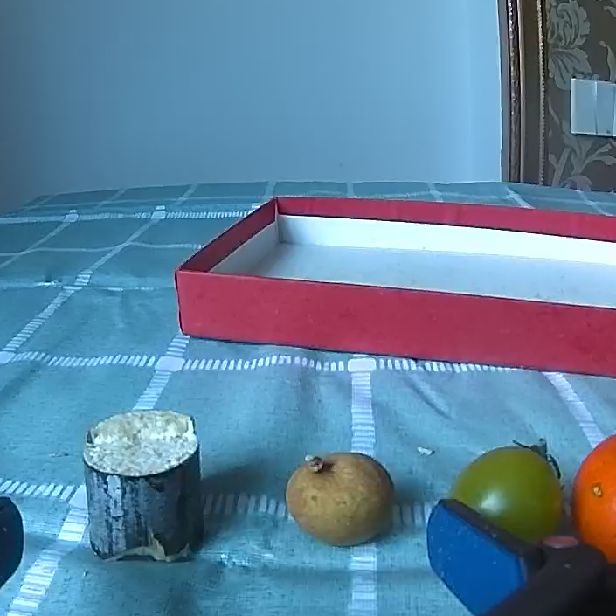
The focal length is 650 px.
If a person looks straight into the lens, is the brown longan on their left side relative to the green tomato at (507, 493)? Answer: no
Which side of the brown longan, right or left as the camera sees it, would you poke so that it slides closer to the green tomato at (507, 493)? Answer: left
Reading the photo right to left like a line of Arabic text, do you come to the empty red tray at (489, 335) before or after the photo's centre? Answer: before
